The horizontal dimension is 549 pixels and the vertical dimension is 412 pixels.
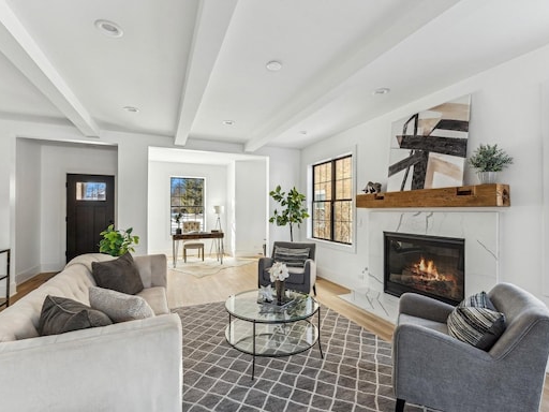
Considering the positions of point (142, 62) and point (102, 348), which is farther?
point (142, 62)

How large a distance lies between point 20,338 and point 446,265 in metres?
3.65

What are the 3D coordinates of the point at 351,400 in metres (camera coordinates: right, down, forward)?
(0.53, 1.35, 1.98)

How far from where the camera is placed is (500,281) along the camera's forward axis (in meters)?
2.72

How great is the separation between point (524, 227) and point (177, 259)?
7.11 metres

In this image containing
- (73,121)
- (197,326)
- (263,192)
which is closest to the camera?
(197,326)

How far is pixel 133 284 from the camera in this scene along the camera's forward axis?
2.90 metres

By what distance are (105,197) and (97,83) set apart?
3.71 meters

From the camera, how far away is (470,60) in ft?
8.72

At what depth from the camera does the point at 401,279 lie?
12.3 ft

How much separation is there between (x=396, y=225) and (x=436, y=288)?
0.90m

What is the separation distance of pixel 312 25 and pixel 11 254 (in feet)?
17.6

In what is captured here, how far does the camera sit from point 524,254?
8.45ft

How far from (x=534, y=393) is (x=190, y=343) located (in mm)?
2553

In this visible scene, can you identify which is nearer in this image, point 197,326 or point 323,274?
point 197,326

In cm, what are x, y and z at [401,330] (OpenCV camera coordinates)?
(74, 73, 169)

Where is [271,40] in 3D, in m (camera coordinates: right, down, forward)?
(-0.02, -1.34, 2.37)

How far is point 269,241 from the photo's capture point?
20.2ft

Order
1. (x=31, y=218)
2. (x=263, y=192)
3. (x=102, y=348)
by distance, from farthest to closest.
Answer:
(x=263, y=192)
(x=31, y=218)
(x=102, y=348)

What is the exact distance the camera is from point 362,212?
460 cm

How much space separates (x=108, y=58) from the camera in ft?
8.70

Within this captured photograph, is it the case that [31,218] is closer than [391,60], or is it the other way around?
[391,60]

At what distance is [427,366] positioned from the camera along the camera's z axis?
164 centimetres
